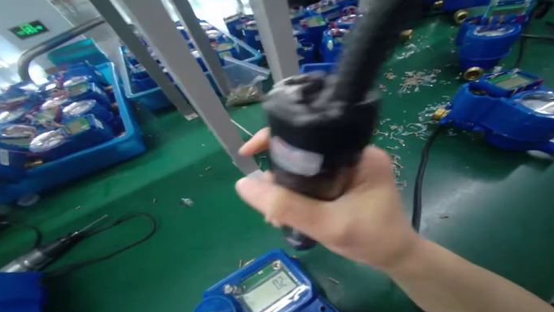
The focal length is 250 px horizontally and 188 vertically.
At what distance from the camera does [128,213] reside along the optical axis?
1.544 ft

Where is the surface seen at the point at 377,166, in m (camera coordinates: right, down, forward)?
(0.051, 0.007, 0.130)

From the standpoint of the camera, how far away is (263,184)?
0.120m

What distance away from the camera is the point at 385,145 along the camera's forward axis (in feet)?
1.536

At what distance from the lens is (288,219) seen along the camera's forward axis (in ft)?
0.358

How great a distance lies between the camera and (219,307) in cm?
20.8

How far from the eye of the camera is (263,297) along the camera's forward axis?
22.2 cm

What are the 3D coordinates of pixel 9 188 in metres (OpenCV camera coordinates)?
(-0.516, 0.086, 0.488)

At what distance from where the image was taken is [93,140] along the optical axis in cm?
50.6

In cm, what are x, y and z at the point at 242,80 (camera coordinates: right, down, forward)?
(-8.5, -25.0, 65.7)

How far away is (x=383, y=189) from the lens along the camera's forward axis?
5.08 inches

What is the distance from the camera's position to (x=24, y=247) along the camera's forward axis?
42.4cm
